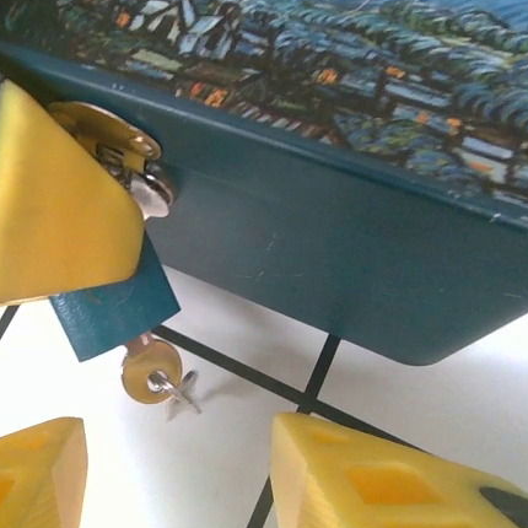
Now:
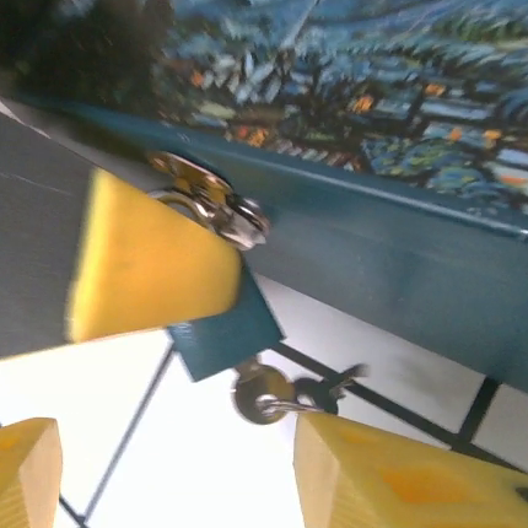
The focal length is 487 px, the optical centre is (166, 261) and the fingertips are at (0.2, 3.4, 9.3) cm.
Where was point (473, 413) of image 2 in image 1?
[317, 371]
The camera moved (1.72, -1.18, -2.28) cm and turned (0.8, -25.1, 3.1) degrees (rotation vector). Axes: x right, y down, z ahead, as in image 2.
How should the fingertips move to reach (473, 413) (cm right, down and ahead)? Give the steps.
Same point in image 1: (317, 371)
Lens distortion: small
Corrected for the turn = (317, 371) rotated by (-0.8, 25.1, -3.1) degrees = (620, 394)
Parallax in x = 620 − 473 = 147 px
Pixels from centre = 620 − 166 = 454 px
Depth = (focal length × move right − pixels from centre × move ahead) / parallax = (487 × 1.72 − 454 × (-2.28)) / 147 = (837.64 − (-1035.12)) / 147 = 1872.76 / 147 = 12.7 cm
Right of the camera = (x − centre x) × depth / focal length = (473 − 166) × 12.7 / 487 = 8.0 cm
Down from the camera = (y − centre y) × depth / focal length = (413 − 261) × 12.7 / 487 = 4.0 cm
Offset = (right, down, depth) − fingertips = (8.0, 4.0, 12.7) − (0.2, 3.4, 9.3) = (7.8, 0.6, 3.4) cm
Between the fingers? no
